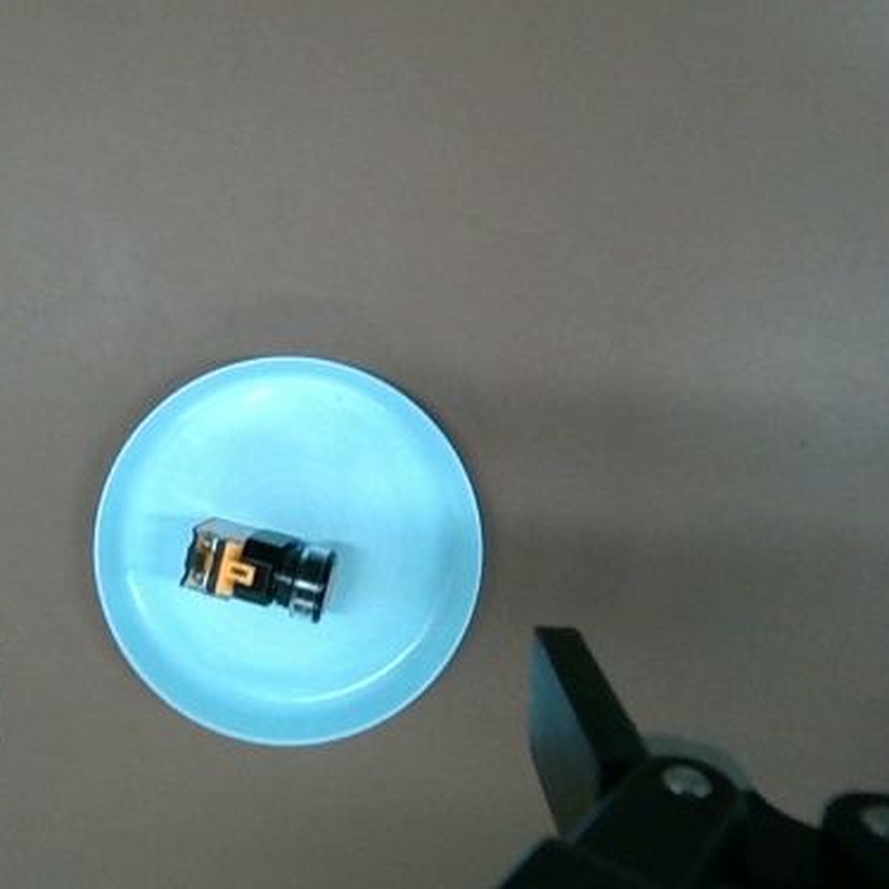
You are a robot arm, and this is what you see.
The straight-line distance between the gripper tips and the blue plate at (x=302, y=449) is 29.0 cm.
